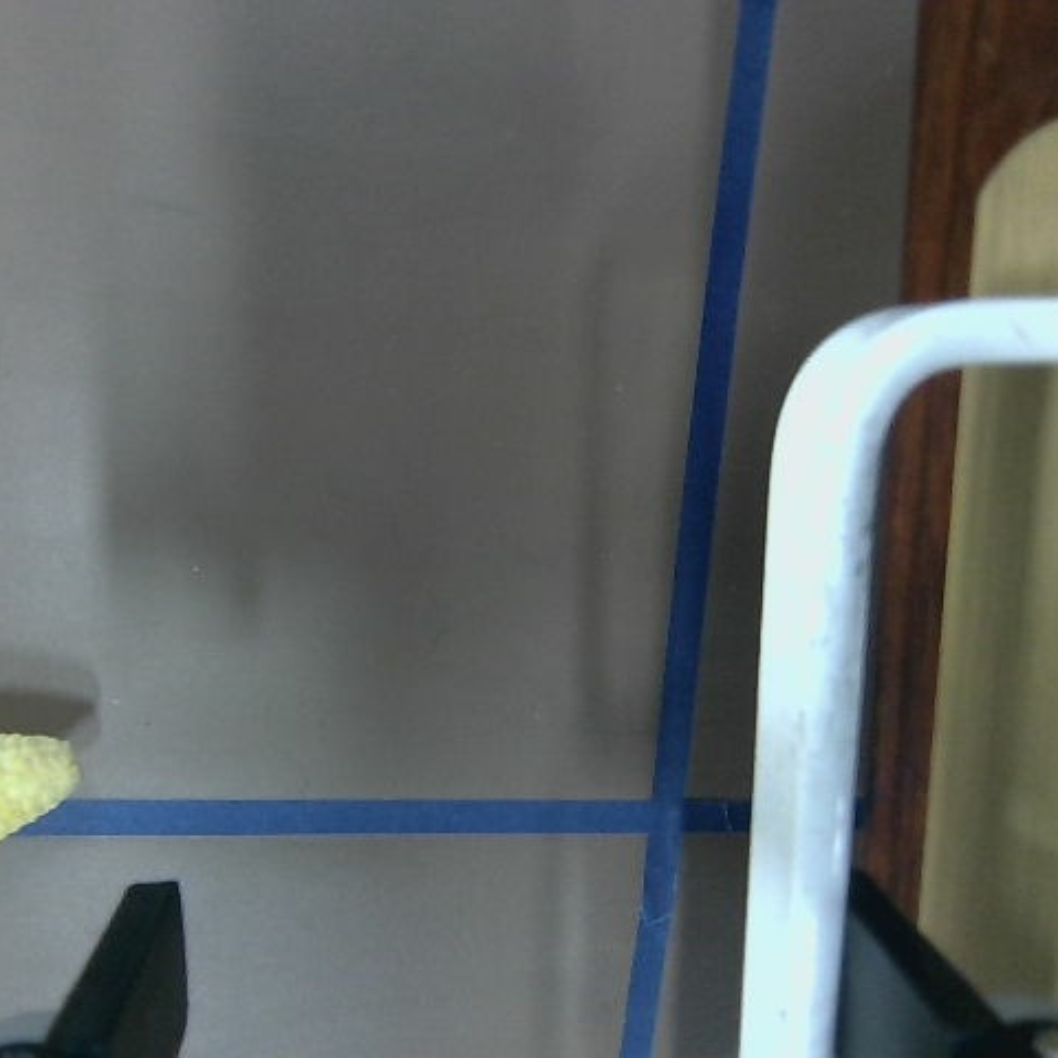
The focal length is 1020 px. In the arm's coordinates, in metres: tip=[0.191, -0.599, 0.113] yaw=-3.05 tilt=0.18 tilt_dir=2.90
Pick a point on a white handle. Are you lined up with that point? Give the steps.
White handle: pixel (858, 375)
Going straight down, the gripper lands at: (380, 676)
Offset right in the image ≈ 0.060 m
Offset up in the image ≈ 0.081 m
Image right, in the arm's axes = (cos(yaw), sin(yaw)) = (cos(-3.05), sin(-3.05)) = (-0.996, -0.091)
Image up, in the arm's axes = (-sin(yaw), cos(yaw)) = (0.091, -0.996)
Move = offset right * image right + offset up * image up = 0.060 * (-0.996, -0.091) + 0.081 * (0.091, -0.996) = (-0.052, -0.086) m
Target = tip + move = (0.191, -0.599) + (-0.052, -0.086) = (0.139, -0.685) m
Length of the move = sqrt((-0.052)^2 + (-0.086)^2) = 0.100 m
Lined up (within 0.02 m)? 0.100 >= 0.02, so no
